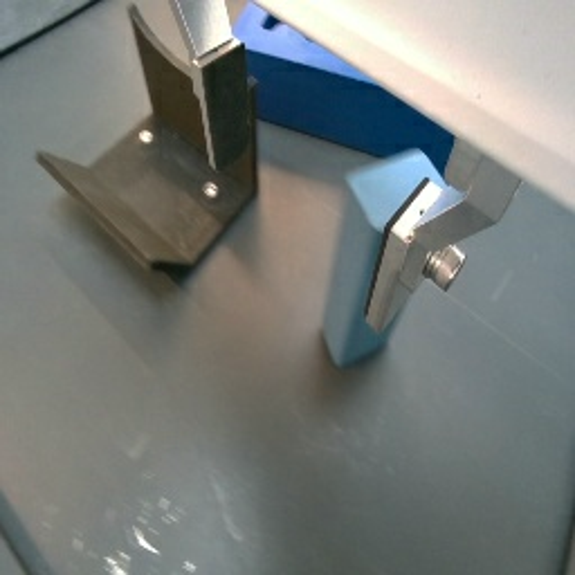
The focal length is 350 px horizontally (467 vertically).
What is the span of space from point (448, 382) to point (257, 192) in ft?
0.570

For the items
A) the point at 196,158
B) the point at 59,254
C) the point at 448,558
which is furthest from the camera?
the point at 196,158

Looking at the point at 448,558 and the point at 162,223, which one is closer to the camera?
the point at 448,558

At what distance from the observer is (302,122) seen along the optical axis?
31.0 centimetres

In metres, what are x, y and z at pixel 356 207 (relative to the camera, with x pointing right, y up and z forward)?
(0.032, 0.026, 0.151)

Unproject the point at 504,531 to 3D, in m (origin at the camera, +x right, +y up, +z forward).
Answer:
(0.120, -0.098, 0.187)

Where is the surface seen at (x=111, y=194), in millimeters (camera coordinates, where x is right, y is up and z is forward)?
(-129, 53, 265)

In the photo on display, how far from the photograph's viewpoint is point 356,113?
28.8 centimetres

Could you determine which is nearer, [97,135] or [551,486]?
[551,486]

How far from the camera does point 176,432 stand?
8.06 inches

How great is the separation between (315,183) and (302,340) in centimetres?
11.0

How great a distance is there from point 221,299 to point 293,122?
0.482 feet

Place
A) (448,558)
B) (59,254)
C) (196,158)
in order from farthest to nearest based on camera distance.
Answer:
(196,158), (59,254), (448,558)

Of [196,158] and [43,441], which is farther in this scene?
[196,158]

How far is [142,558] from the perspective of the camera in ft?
0.584

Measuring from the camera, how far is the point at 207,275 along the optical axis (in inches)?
9.87

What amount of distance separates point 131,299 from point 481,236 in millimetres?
264

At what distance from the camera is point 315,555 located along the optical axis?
0.180m

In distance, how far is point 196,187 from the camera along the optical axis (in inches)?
10.92

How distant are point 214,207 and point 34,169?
0.523 feet

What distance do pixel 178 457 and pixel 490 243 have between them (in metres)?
0.252

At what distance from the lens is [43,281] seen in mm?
246

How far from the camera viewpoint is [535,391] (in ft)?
0.721
